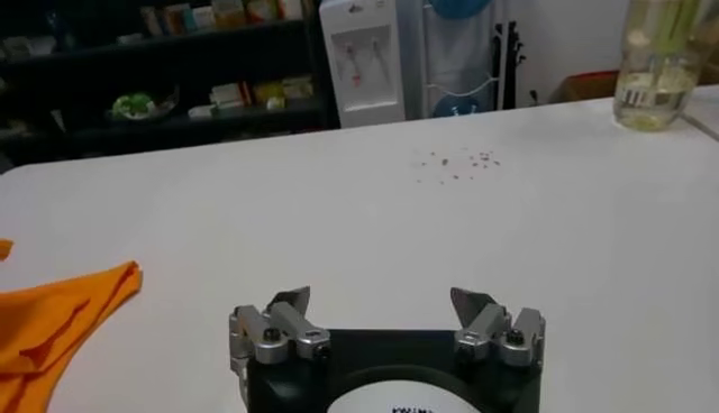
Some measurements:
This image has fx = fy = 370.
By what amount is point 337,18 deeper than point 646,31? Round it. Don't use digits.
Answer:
ninety-eight centimetres
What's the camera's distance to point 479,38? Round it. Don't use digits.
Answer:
one hundred eighty centimetres
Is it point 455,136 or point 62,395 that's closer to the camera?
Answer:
point 62,395
